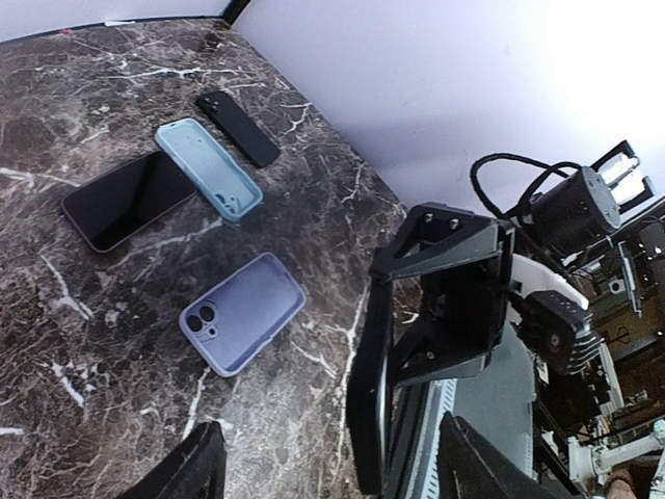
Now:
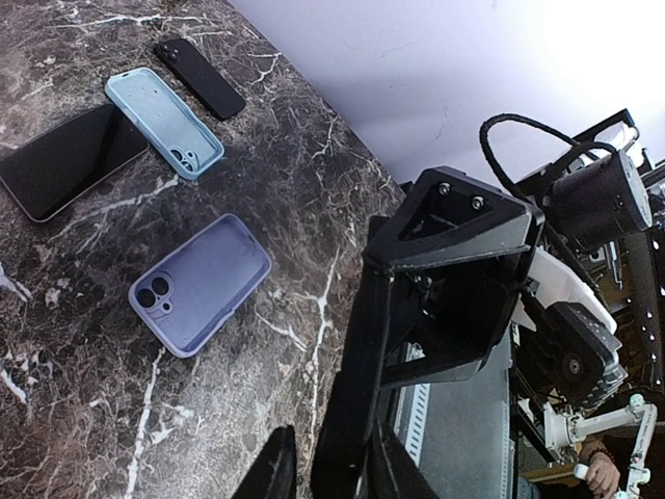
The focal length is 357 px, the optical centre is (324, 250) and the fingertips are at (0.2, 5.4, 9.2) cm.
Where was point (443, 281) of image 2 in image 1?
[444, 297]
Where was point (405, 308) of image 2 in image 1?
[417, 325]
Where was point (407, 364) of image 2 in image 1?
[420, 364]
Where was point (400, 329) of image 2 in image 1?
[413, 340]
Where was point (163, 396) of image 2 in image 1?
[207, 409]
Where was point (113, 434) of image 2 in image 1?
[160, 439]
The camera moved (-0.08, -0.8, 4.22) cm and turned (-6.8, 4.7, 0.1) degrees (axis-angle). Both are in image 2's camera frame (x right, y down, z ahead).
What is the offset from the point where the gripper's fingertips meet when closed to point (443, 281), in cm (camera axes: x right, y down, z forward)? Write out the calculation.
In image 1: (444, 297)
Lens distortion: too large to triangulate
Depth by eye ≈ 21.4 cm
Right of the camera ≈ 7.4 cm
Down from the camera ≈ 1.9 cm
From the fingertips = (right, down, depth) - fingertips = (7.4, 1.9, 21.4) - (0.2, 5.4, 9.2) = (7.2, -3.5, 12.2) cm
If I closed now, would that point be between the fingertips? no
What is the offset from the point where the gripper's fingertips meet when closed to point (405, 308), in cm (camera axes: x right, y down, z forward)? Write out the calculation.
In image 1: (417, 325)
Lens distortion: too large to triangulate
Depth by eye ≈ 22.0 cm
Right of the camera ≈ 5.2 cm
Down from the camera ≈ 3.6 cm
From the fingertips = (right, down, depth) - fingertips = (5.2, 3.6, 22.0) - (0.2, 5.4, 9.2) = (5.0, -1.8, 12.8) cm
If I closed now, would that point be between the fingertips? no
